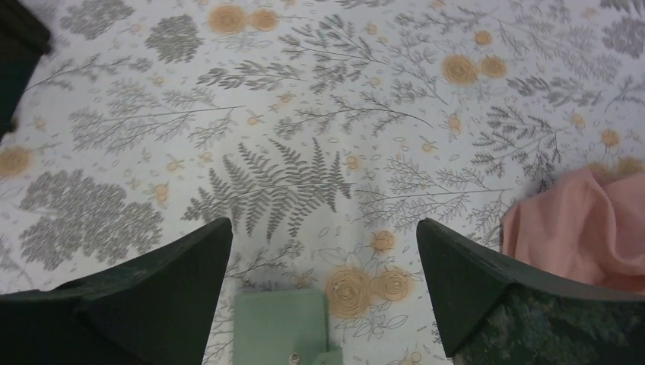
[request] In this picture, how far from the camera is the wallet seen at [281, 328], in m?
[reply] about 0.263 metres
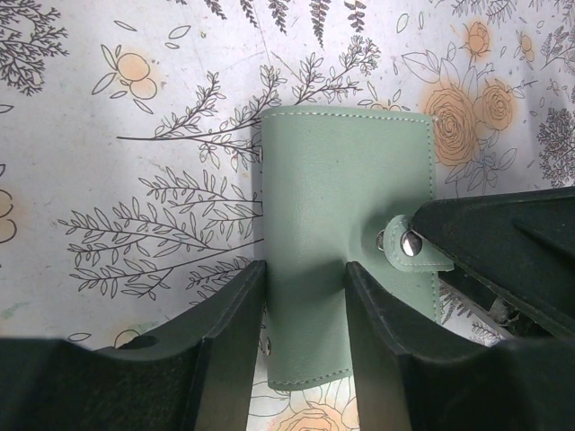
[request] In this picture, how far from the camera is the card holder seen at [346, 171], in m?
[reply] about 0.148 metres
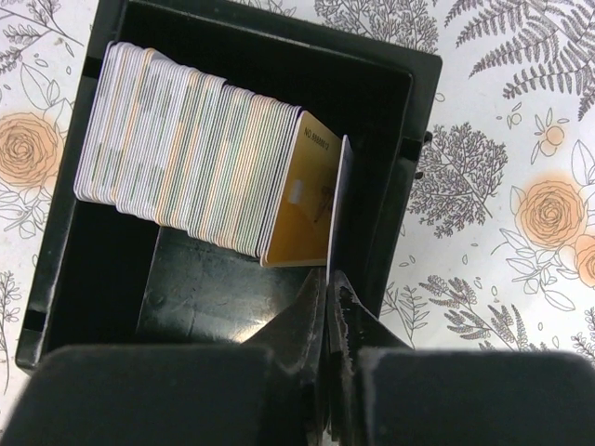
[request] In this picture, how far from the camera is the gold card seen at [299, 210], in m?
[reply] about 0.149 metres
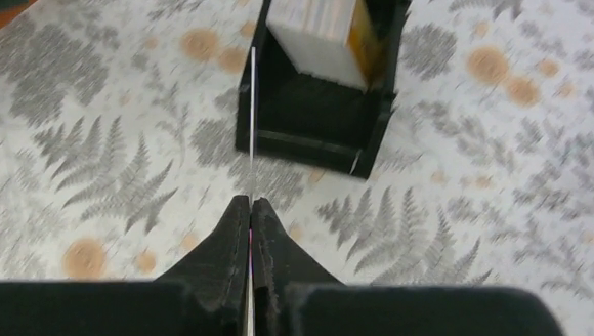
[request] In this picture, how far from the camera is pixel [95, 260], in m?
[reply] about 0.388 metres
